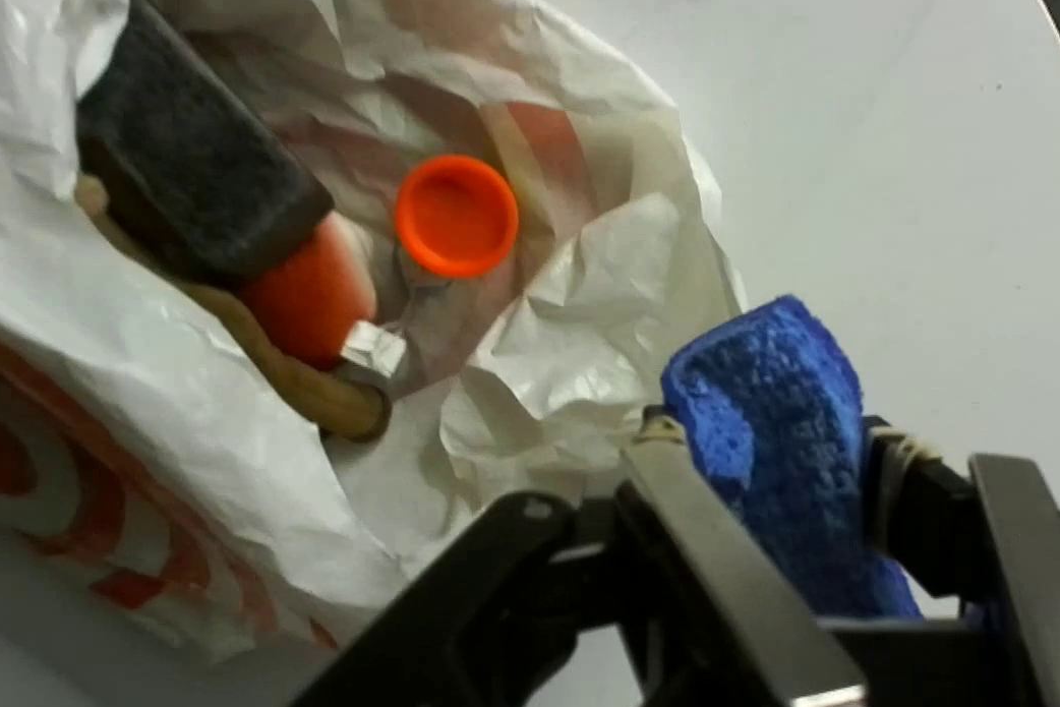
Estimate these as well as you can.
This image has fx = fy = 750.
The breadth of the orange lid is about 0.051 meters.
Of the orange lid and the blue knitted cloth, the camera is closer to the blue knitted cloth.
